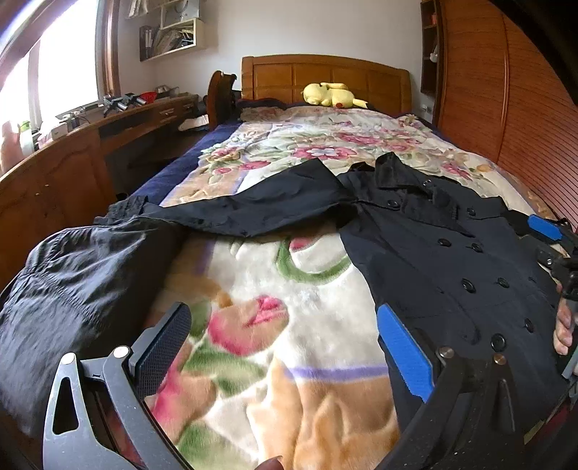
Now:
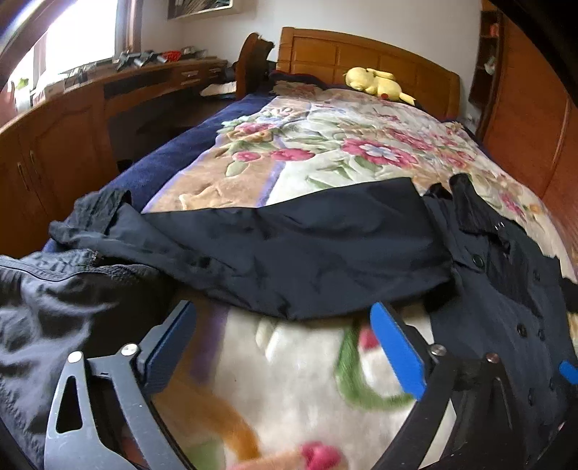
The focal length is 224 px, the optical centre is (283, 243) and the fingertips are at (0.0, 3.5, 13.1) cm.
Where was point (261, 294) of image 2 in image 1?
[232, 229]
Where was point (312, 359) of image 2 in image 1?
[261, 255]
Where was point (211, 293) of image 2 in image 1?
[205, 230]
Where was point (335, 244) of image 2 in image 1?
[276, 204]
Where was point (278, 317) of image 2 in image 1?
[241, 238]
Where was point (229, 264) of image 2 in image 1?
[214, 221]
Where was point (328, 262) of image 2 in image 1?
[272, 213]
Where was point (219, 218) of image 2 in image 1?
[207, 203]
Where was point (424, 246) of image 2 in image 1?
[330, 194]
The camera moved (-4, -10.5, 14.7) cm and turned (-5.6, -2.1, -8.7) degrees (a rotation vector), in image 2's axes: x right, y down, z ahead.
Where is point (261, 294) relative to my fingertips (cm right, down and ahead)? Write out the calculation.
In image 1: (232, 229)
Lens distortion: small
Corrected for the turn = (232, 229) rotated by (5.6, 2.1, 8.7) degrees = (244, 200)
Shift in y = 200 - 294 = -94 px
Pixels from centre = 200 - 243 = -43 px
Depth = (focal length * move down - pixels from centre * move ahead) / shift = (224 * (-10.5) - (-43) * 14.7) / (-94) = (-2352 - (-632.1)) / (-94) = -1719.9 / (-94) = 18.3 cm
Right of the camera = (x - centre x) * depth / focal length = (261 - 283) * 18.3 / 224 = -1.8 cm
Down from the camera = (y - centre y) * depth / focal length = (294 - 243) * 18.3 / 224 = 4.2 cm
From the fingertips = (right, down, depth) - fingertips = (-1.8, 4.2, 18.3) - (0.0, 3.5, 13.1) = (-1.8, 0.7, 5.2) cm
Would the fingertips close on that exact spot? no
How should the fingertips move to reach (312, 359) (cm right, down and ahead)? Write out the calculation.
In image 1: (261, 255)
Lens distortion: too large to triangulate
Depth by eye ≈ 15.5 cm
Right of the camera ≈ 2.2 cm
Down from the camera ≈ 8.9 cm
From the fingertips = (right, down, depth) - fingertips = (2.2, 8.9, 15.5) - (0.0, 3.5, 13.1) = (2.2, 5.4, 2.4) cm
Would the fingertips close on that exact spot? no
